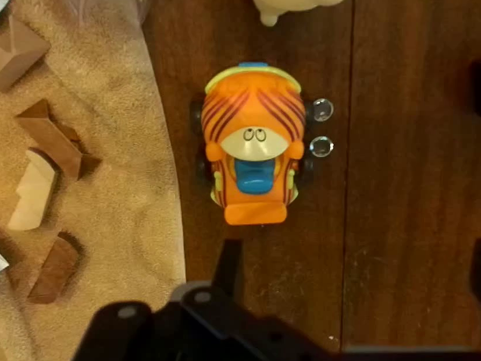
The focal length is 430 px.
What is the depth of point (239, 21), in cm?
32.8
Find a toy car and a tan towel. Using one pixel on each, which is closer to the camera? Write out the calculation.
Toy car: at (249, 117), depth: about 28.8 cm
Tan towel: at (114, 208), depth: about 38.1 cm
Depths: 28.8 < 38.1
Closer: toy car
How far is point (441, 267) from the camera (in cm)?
44.3
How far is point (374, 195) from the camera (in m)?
0.401
